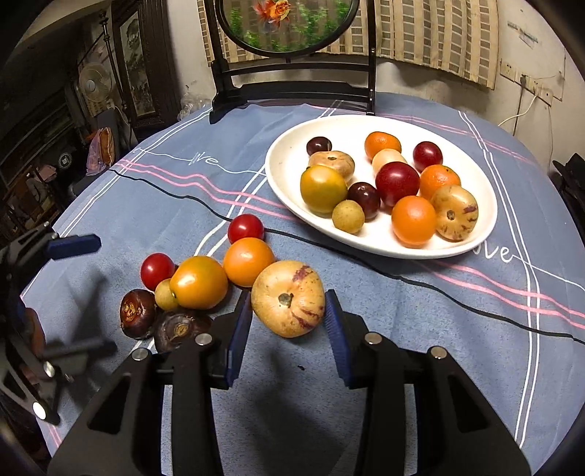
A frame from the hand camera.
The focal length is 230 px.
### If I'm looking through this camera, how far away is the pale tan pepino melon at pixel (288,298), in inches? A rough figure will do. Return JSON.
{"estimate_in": 4}

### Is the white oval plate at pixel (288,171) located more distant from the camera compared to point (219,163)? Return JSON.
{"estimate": false}

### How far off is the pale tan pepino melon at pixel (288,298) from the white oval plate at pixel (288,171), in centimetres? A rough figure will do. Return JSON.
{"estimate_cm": 16}

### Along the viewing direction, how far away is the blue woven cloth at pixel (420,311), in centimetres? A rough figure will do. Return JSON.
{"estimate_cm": 13}

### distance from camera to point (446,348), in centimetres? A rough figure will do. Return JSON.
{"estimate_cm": 11}

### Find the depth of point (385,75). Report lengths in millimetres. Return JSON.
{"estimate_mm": 745}

